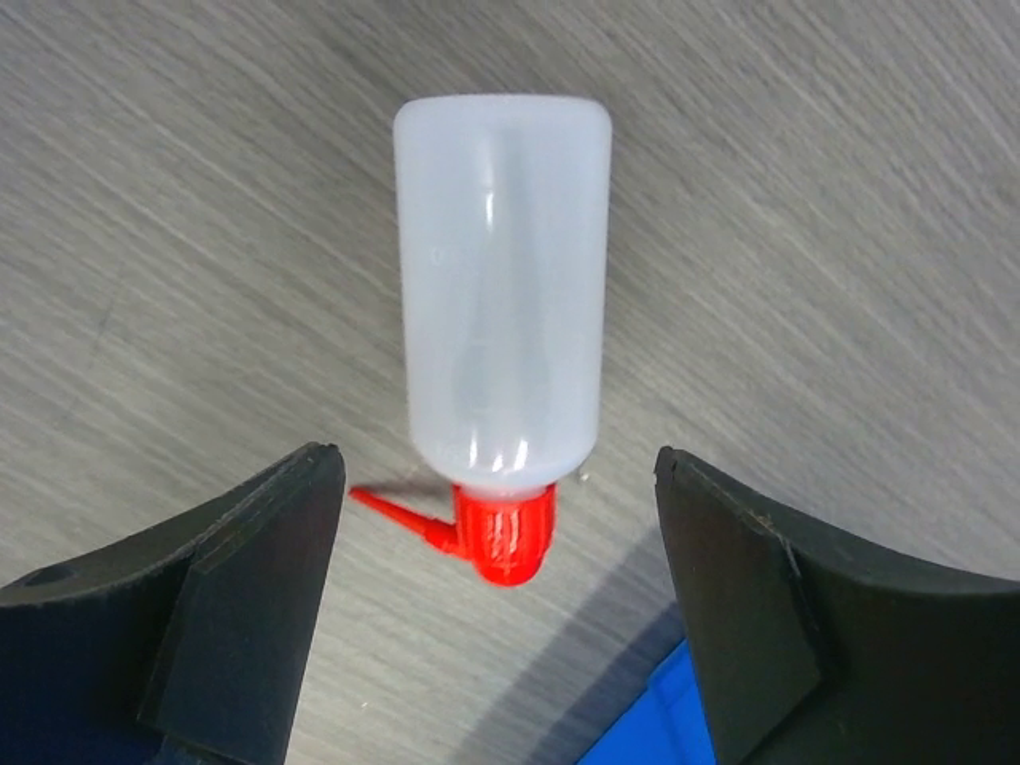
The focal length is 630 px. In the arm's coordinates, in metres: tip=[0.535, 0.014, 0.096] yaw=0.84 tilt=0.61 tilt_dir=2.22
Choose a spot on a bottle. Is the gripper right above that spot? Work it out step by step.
Bottle: pixel (501, 174)
Spot straight below the gripper: (486, 427)
Gap right in the picture: about 0.004 m
Gap up in the picture: about 0.066 m
Picture right, in the arm's axes = (cos(yaw), sin(yaw)) = (cos(0.84), sin(0.84)) = (0.667, 0.745)
Picture up, in the arm's axes = (-sin(yaw), cos(yaw)) = (-0.745, 0.667)
Move = gap right * picture right + gap up * picture up = 0.004 * (0.667, 0.745) + 0.066 * (-0.745, 0.667) = (-0.047, 0.047) m
Target = tip + move = (0.535, 0.014) + (-0.047, 0.047) = (0.488, 0.061) m
Distance to move = sqrt((-0.047)^2 + 0.047^2) = 0.066 m
Lined up (within 0.02 m)? 0.066 >= 0.02, so no
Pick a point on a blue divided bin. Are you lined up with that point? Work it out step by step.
Blue divided bin: pixel (663, 732)
Spot straight below the gripper: (486, 427)
Gap right in the picture: about 0.074 m
Gap up in the picture: about -0.144 m
Picture right, in the arm's axes = (cos(yaw), sin(yaw)) = (cos(0.84), sin(0.84)) = (0.667, 0.745)
Picture up, in the arm's axes = (-sin(yaw), cos(yaw)) = (-0.745, 0.667)
Move = gap right * picture right + gap up * picture up = 0.074 * (0.667, 0.745) + (-0.144) * (-0.745, 0.667) = (0.157, -0.041) m
Target = tip + move = (0.535, 0.014) + (0.157, -0.041) = (0.692, -0.027) m
Distance to move = sqrt(0.157^2 + (-0.041)^2) = 0.162 m
Lined up (within 0.02 m)? 0.162 >= 0.02, so no
